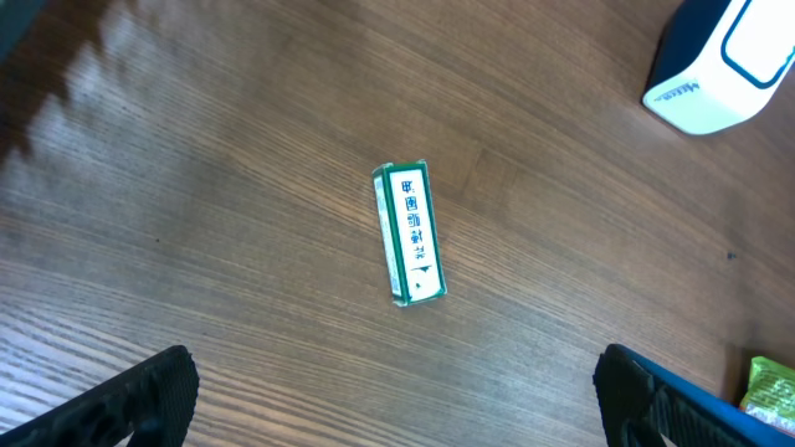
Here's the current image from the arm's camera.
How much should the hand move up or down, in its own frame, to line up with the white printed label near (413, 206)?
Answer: You'd move 3.7 cm down.
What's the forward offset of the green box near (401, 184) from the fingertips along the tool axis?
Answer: The green box near (401, 184) is 18.4 cm ahead.
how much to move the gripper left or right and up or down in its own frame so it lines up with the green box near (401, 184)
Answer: You'd move 0.2 cm right and 2.3 cm down.
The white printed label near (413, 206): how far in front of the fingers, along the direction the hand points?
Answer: About 17.9 cm along the axis.
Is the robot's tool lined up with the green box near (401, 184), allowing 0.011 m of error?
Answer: no
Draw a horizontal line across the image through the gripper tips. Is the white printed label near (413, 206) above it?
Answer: Yes.
